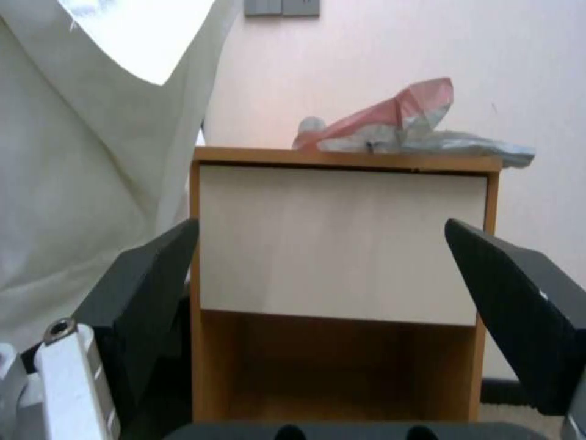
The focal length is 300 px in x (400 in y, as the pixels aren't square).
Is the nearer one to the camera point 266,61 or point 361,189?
point 361,189

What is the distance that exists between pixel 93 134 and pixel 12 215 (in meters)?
0.06

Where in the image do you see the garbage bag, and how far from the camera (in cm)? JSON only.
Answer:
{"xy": [391, 124], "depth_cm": 31.0}

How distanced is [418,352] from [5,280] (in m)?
0.61

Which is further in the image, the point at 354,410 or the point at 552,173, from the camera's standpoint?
the point at 552,173

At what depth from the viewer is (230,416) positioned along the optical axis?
55.4cm

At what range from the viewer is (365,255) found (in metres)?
0.38

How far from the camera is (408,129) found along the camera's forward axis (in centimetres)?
31.9

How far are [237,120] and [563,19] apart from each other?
0.72 meters

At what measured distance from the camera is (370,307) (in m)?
0.39

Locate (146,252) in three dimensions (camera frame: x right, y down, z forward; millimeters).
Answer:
(-48, 8, 97)

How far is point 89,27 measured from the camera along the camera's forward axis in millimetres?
131

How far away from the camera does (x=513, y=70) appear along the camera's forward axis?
646mm

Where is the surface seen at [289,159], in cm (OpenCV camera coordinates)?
(-0.5, -5.4, 35.6)

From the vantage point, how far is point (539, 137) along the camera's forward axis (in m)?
0.66

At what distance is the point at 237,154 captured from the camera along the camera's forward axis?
36.1 cm

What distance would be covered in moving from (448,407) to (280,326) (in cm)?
37.9

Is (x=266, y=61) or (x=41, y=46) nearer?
(x=41, y=46)
